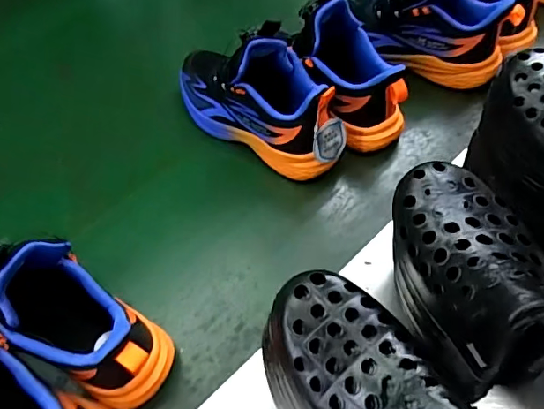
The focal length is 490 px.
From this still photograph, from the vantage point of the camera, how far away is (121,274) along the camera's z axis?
20.43 inches

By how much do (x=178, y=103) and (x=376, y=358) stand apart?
17.93 inches

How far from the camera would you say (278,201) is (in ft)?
1.83

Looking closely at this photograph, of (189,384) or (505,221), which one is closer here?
(505,221)

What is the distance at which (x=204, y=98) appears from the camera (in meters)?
0.60

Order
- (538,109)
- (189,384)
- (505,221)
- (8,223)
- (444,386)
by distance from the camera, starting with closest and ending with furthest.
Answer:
(444,386) → (505,221) → (538,109) → (189,384) → (8,223)

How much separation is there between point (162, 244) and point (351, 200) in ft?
0.71

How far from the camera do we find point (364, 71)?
0.57m

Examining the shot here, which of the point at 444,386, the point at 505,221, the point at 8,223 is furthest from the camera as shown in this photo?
the point at 8,223

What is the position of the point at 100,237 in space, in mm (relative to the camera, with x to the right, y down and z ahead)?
(-189, 36, 546)

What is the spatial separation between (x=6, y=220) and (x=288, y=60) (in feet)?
1.20

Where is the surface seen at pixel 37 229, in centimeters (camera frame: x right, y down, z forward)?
(-26.0, 2.7, 55.3)

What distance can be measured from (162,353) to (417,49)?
0.48 meters

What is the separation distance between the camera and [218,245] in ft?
1.76

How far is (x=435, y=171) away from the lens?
0.35 metres

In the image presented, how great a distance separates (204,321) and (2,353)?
0.18 metres

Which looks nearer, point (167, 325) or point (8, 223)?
point (167, 325)

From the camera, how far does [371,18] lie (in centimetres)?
65.2

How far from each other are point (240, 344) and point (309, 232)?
0.14m

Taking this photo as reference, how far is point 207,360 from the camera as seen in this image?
463 mm

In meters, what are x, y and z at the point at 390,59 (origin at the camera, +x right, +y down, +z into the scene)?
(0.159, -0.195, 0.661)

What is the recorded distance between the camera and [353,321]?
12.76 inches

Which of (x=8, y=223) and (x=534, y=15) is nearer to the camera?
(x=8, y=223)
